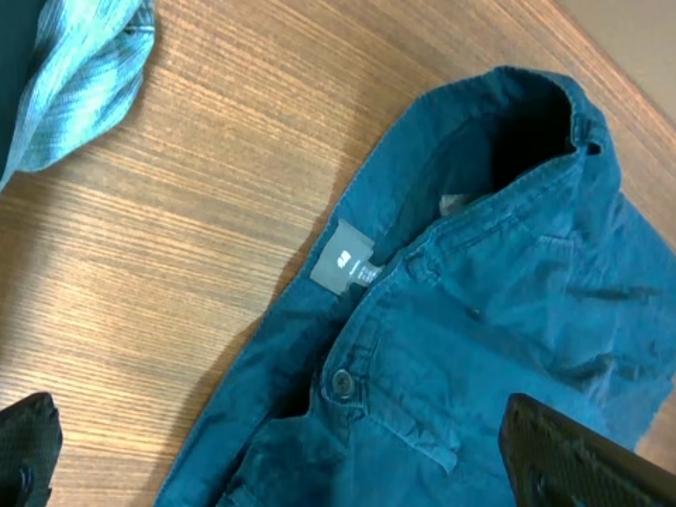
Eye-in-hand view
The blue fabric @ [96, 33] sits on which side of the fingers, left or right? left
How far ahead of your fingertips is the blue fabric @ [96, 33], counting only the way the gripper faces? roughly 12.4 centimeters
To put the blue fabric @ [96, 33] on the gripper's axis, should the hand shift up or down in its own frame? up
